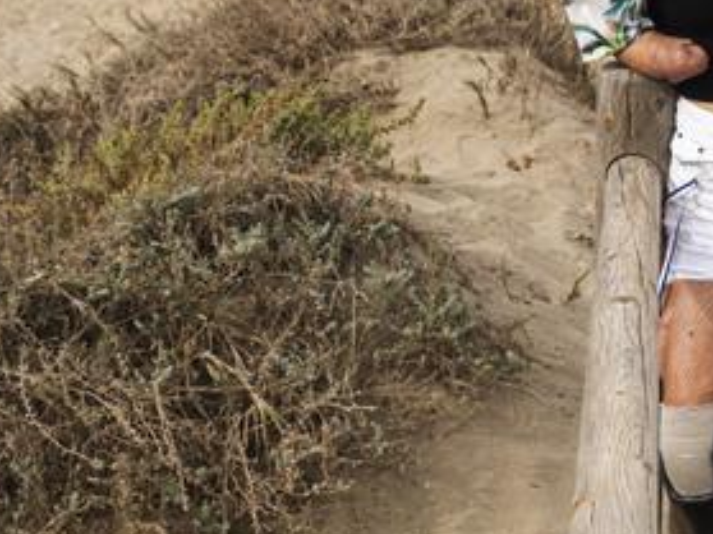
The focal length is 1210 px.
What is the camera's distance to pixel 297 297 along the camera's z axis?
3.34 metres

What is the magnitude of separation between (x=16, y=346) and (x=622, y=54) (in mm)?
1817

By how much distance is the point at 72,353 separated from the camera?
3.15m

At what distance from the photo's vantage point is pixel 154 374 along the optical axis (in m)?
3.13

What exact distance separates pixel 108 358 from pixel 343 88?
341 cm

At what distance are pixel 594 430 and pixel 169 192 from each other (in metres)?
2.22

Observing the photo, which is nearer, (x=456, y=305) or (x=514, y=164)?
(x=456, y=305)

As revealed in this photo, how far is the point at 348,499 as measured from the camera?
316 cm

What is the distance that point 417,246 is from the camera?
12.9ft

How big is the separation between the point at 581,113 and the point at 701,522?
13.8 feet

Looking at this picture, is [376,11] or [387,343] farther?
[376,11]

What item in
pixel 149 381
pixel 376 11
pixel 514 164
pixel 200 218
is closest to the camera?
pixel 149 381

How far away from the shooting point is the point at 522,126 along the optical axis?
5.97m

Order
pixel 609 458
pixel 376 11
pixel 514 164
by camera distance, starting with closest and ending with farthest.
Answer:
pixel 609 458 < pixel 514 164 < pixel 376 11

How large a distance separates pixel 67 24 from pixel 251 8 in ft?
17.5

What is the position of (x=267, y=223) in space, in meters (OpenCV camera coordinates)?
(-0.27, -0.14, 3.75)

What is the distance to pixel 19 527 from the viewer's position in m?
3.00

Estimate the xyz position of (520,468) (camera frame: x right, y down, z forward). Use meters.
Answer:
(0.45, 0.54, 3.34)

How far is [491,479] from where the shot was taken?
330 cm

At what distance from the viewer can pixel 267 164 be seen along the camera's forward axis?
13.2 feet

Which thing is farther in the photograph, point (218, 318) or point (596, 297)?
point (218, 318)

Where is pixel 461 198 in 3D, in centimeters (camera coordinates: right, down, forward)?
(46, -30, 524)

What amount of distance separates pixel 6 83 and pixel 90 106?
4186 mm
